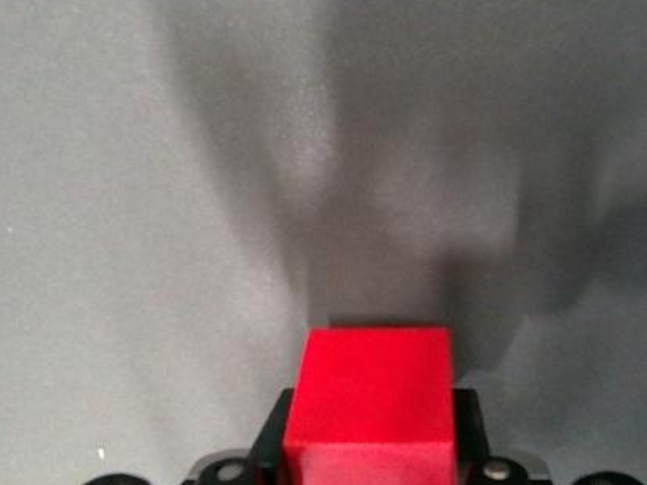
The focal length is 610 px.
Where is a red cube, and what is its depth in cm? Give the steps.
Pixel: (367, 443)
Edge pixels: (285, 433), (454, 433)
Size in pixels = 454 - 285 = 169 px
True size ≈ 3.5 cm
Distance = focal length * true size / size in pixels = 610 * 3.5 / 169 = 12.6 cm
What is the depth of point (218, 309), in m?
0.161
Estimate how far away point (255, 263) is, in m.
0.153
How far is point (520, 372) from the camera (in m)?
0.169
